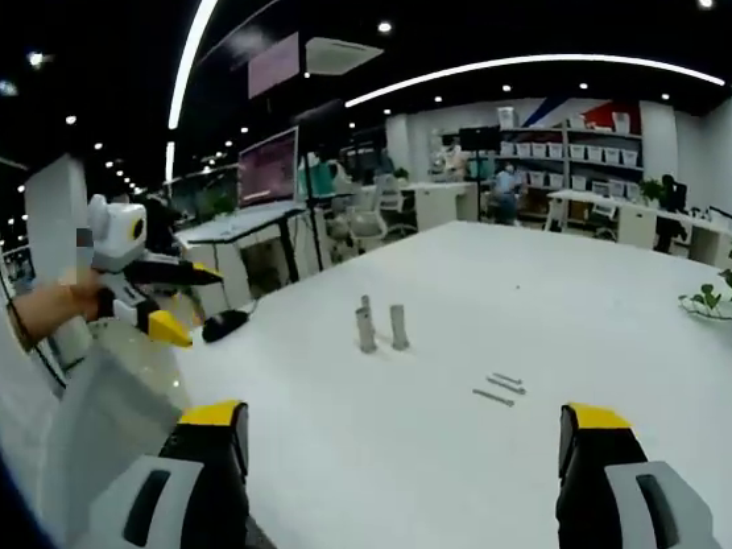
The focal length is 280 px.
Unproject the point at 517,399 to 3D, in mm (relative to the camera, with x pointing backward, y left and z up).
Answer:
(-253, -164, -138)

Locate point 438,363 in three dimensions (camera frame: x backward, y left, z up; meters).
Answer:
(-0.346, -0.094, -0.117)

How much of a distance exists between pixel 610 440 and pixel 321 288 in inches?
25.47

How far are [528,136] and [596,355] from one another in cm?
429.5

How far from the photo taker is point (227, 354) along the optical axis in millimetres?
441

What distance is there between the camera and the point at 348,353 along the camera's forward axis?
40.3 cm

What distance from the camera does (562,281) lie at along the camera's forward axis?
1.616 feet

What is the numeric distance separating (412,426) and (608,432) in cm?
22.6

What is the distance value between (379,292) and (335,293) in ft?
0.335

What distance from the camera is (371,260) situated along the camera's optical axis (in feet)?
2.682

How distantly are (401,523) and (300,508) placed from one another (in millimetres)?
89

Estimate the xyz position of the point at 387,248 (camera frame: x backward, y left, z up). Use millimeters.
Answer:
(-929, -70, 86)

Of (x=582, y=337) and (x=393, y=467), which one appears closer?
(x=393, y=467)

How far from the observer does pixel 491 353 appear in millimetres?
340

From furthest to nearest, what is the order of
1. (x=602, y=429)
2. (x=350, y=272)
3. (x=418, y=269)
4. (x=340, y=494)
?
1. (x=350, y=272)
2. (x=418, y=269)
3. (x=340, y=494)
4. (x=602, y=429)

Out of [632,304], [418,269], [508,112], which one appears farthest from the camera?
[508,112]

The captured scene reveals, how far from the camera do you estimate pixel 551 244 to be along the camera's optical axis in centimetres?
73.7

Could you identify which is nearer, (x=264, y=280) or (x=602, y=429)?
(x=602, y=429)

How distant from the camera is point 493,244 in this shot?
31.66 inches

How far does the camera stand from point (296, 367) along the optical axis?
0.386 m

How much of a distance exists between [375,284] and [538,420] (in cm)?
46.8

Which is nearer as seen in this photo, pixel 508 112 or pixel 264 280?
pixel 264 280

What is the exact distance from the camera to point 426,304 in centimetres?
51.2
